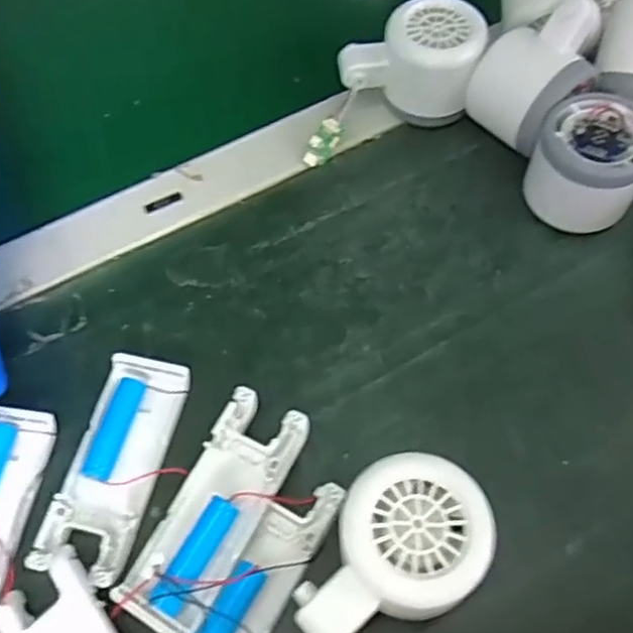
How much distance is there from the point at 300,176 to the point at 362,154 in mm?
41

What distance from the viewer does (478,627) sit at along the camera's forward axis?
291 mm

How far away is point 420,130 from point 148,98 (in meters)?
0.180

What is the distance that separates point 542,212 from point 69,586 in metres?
0.305

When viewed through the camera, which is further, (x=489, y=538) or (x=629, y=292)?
(x=629, y=292)

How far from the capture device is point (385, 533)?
25.6 cm

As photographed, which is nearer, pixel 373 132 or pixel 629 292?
pixel 629 292

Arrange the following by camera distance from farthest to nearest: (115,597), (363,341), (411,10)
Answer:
1. (411,10)
2. (363,341)
3. (115,597)

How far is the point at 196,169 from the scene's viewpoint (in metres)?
0.406

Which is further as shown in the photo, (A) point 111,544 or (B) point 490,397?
(B) point 490,397

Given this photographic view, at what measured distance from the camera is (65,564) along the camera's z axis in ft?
0.937

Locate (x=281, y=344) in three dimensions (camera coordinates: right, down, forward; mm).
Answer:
(-18, 14, 350)

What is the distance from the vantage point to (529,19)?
39.4 cm

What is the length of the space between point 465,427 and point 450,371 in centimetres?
3.0

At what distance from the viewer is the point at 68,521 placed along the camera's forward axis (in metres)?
0.306

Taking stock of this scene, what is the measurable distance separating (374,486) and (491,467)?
0.261ft

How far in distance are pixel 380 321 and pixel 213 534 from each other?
141 millimetres

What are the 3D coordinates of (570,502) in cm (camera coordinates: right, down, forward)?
(11.7, 8.6, 30.7)

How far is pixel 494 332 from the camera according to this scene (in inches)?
13.75

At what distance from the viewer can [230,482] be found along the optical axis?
30.7cm

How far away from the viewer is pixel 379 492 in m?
0.264

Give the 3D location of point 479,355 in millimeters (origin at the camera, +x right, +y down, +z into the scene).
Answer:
(84, 20, 343)

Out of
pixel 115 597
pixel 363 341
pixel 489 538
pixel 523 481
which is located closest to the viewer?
pixel 489 538
